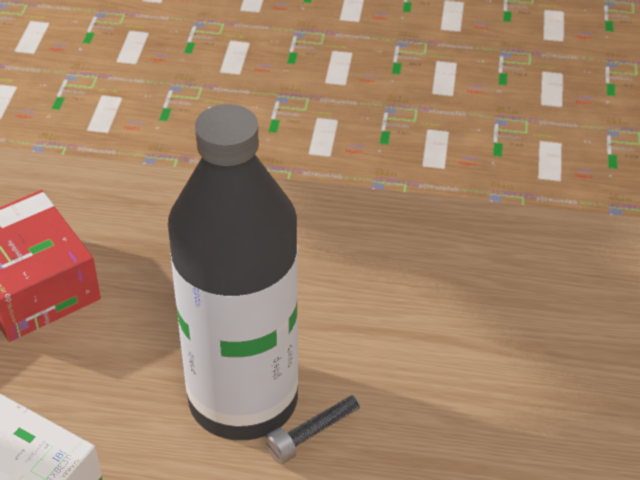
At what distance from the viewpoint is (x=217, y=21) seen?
2.07 m

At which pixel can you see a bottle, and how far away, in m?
(235, 282), 0.612 m

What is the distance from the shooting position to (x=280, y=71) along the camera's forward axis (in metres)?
1.98

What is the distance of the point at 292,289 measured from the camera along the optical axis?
64.7cm

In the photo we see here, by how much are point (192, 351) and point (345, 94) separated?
4.304ft

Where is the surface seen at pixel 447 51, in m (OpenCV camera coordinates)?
(0.211, -0.312, 2.022)

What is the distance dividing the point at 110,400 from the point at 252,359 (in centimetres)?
11.9

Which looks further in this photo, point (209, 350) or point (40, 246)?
point (40, 246)

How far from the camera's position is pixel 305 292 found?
79.1 cm

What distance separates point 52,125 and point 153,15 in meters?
0.32

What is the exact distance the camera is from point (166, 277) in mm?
799

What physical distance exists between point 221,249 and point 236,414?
0.13 meters

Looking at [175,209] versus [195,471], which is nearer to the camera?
[175,209]

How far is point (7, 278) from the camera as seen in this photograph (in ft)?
2.44

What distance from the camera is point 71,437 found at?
2.016 feet

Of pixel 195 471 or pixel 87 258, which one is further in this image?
pixel 87 258

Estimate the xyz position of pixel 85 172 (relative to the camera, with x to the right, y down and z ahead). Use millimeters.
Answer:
(-167, -48, 868)

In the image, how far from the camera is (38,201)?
0.79 meters
